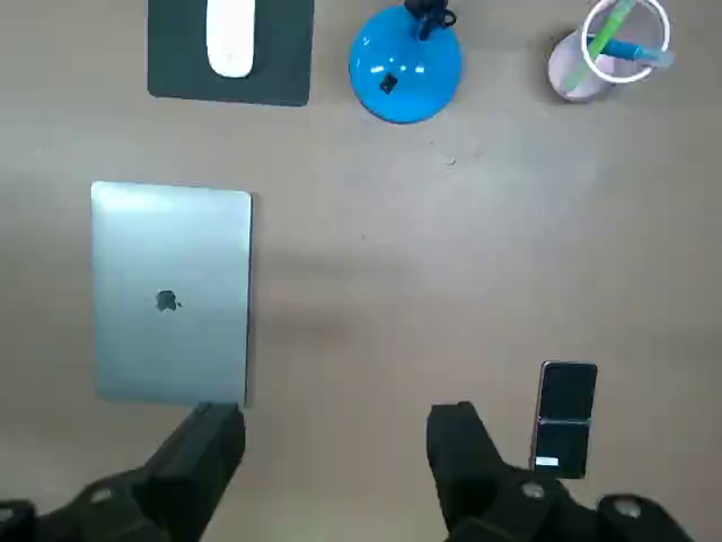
- Would a 40 centimetres slot accommodate the silver laptop at (172, 245) widthwise?
- yep
- What depth would a depth sensor at the camera report for the white mouse at (229, 17)?
- 52 centimetres
